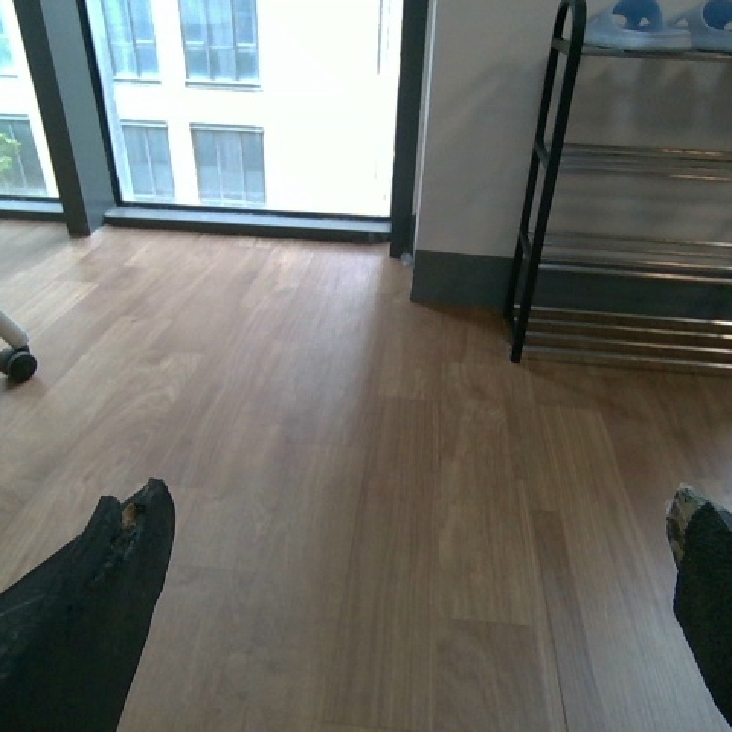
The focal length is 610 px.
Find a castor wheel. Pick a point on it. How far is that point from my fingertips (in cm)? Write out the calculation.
Where the fingertips would meet: pixel (415, 503), depth ~ 10.2 cm
Castor wheel: pixel (14, 362), depth ~ 100.1 cm
Ahead = object depth - fingertip depth = 100.1 - 10.2 = 89.9 cm
Right of the fingertips ~ -58.4 cm
Down from the fingertips ~ -4.2 cm
Distance = sqrt(ahead**2 + right**2 + down**2) = sqrt(89.9**2 + (-58.4)**2 + (-4.2)**2) = 107.3 cm
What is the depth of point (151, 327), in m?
1.191
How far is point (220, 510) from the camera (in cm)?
78.6
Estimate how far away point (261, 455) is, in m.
0.879
